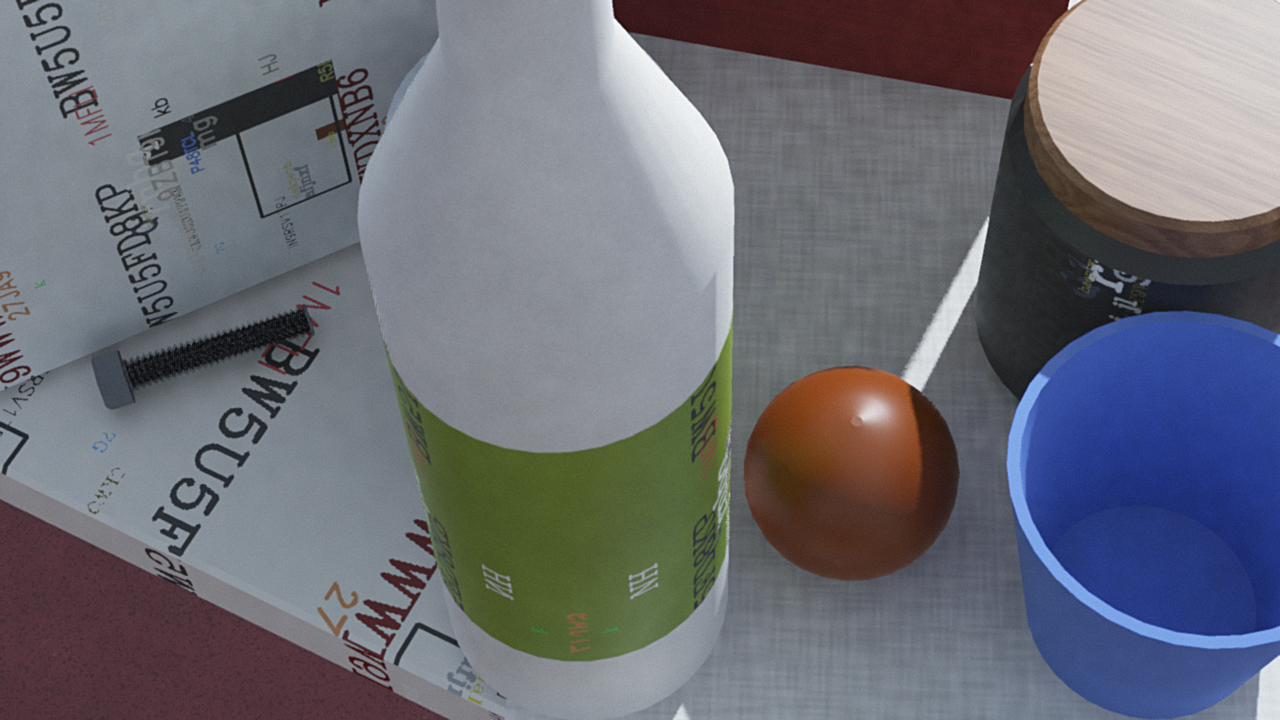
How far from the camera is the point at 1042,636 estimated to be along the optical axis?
0.593 m

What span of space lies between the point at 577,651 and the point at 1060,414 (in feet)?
0.444

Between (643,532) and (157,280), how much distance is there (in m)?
0.202

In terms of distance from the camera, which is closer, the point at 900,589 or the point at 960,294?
the point at 900,589

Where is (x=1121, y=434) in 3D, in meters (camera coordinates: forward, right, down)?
(0.603, 0.126, 0.020)

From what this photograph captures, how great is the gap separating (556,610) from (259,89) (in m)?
0.165

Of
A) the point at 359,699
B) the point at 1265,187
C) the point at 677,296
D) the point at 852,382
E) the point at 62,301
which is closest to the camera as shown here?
the point at 677,296

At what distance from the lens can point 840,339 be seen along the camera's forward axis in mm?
662

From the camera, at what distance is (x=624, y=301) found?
0.440 metres

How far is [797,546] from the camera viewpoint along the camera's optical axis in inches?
23.33

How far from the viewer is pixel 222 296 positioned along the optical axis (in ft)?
2.207

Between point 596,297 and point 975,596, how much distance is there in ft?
0.726

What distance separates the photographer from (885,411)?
586 mm

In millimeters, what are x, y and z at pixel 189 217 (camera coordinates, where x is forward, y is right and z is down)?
(636, -124, -39)

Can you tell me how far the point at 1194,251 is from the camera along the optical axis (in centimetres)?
55.6

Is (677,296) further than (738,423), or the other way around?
(738,423)

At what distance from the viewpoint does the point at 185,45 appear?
579mm
